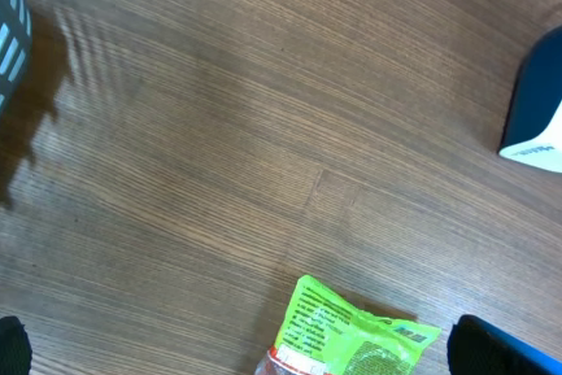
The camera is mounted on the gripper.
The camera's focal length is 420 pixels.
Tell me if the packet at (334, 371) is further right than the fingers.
yes

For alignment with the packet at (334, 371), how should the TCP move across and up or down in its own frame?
It's 75 millimetres to the right and 206 millimetres down in the gripper's frame.

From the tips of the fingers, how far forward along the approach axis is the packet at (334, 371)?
168 millimetres ahead.

